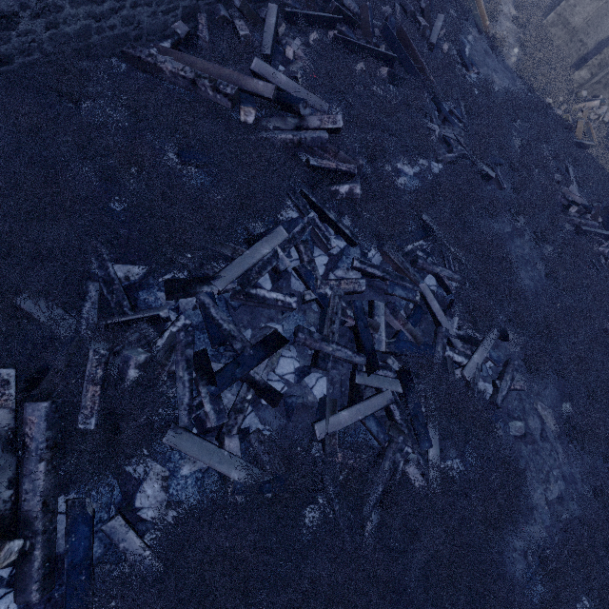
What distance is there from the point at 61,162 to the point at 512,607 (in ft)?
27.1

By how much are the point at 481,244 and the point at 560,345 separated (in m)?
2.79

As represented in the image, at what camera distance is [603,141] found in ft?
39.5

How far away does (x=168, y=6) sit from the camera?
4582mm

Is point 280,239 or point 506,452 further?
point 506,452

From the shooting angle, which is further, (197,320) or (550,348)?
(550,348)

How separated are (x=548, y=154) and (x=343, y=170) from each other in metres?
8.97

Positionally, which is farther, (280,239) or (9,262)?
(280,239)

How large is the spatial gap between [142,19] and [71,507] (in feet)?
20.4

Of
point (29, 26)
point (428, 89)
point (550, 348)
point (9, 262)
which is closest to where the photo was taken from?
point (9, 262)

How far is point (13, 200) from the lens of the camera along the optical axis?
10.3 ft

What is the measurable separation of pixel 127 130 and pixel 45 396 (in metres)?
3.28

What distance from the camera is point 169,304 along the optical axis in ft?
12.3

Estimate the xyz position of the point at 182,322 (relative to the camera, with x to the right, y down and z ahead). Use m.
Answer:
(-1.47, 0.21, 3.66)

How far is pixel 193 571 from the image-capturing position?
2.94 m

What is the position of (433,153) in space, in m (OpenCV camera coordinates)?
(2.88, -3.37, 6.81)

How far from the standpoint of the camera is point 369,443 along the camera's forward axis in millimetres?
4223

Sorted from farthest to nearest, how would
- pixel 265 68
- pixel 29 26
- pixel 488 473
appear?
pixel 265 68 → pixel 488 473 → pixel 29 26

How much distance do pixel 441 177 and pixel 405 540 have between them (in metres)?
6.59

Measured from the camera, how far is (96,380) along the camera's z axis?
2.98 metres

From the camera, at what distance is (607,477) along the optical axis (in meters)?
5.94

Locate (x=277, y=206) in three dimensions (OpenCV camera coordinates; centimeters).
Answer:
(-41, -148, 463)

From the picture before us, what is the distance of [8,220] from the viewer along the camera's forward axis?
306 cm
